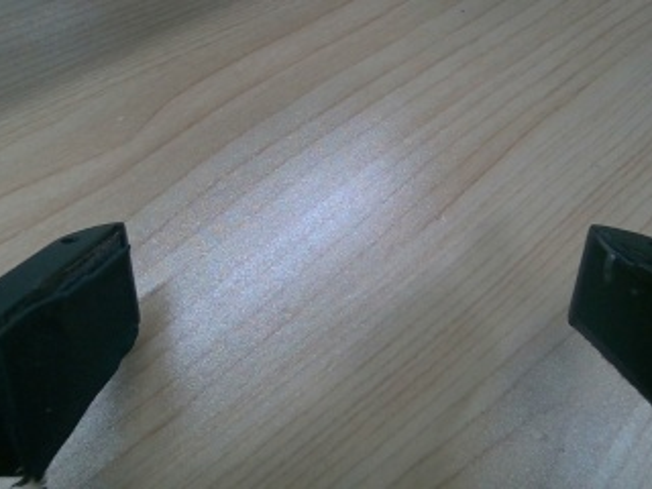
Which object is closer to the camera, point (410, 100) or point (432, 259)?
point (432, 259)

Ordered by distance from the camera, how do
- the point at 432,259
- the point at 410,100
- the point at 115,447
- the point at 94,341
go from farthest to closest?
the point at 410,100
the point at 432,259
the point at 115,447
the point at 94,341

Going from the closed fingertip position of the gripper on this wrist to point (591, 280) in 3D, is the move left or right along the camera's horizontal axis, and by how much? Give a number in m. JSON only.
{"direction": "right", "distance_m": 0.041}

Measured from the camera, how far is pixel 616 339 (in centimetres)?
8.0

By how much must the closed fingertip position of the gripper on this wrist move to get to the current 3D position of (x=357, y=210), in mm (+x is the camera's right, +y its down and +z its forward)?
(-1, -11, 12)

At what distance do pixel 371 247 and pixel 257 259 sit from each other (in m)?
0.031

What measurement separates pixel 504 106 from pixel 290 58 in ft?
0.234

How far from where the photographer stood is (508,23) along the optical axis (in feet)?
0.523

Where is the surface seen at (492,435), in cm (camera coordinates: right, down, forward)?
(4.0, 4.5, 10.5)

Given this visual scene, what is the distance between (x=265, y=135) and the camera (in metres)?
0.129

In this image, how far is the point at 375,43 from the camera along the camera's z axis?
0.486 ft

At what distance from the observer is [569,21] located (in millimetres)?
164

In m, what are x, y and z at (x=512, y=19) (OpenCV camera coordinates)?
(0.068, -0.082, 0.161)

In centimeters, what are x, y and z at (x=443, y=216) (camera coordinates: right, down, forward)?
(3.3, -0.8, 12.6)

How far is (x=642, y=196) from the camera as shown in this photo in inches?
5.39

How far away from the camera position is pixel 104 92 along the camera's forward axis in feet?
0.419

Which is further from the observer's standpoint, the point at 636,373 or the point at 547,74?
the point at 547,74

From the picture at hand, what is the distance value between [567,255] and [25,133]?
0.155 m

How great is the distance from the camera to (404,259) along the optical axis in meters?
0.119

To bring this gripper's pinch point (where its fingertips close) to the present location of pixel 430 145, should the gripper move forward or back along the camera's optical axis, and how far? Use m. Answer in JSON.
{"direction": "forward", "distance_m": 0.023}

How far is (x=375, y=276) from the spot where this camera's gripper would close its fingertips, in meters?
0.009

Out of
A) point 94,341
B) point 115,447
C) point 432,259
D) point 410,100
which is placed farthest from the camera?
point 410,100

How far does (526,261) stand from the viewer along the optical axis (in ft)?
0.405

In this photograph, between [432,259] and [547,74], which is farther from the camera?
[547,74]

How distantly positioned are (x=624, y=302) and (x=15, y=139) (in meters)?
0.148

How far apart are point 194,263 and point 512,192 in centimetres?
9.3

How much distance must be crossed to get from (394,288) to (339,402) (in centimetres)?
3.2
